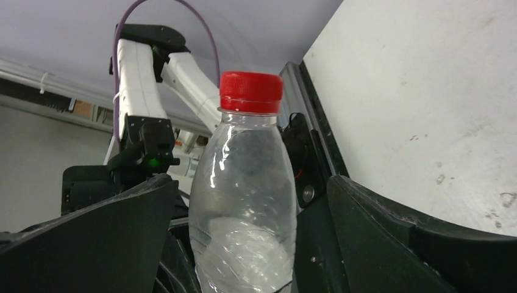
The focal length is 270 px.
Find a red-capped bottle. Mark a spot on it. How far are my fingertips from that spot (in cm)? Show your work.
Where the fingertips would meet: at (251, 178), depth: about 14.9 cm
Red-capped bottle: at (242, 195), depth: about 11.6 cm
Forward = object depth - fingertip depth = 11.6 - 14.9 = -3.3 cm
Right of the fingertips: about -0.3 cm
Down from the fingertips: about 0.3 cm
Straight-line distance = sqrt(forward^2 + right^2 + down^2) = sqrt((-3.3)^2 + (-0.3)^2 + 0.3^2) = 3.3 cm
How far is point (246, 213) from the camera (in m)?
0.117
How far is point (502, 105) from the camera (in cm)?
25.2
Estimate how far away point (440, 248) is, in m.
0.062
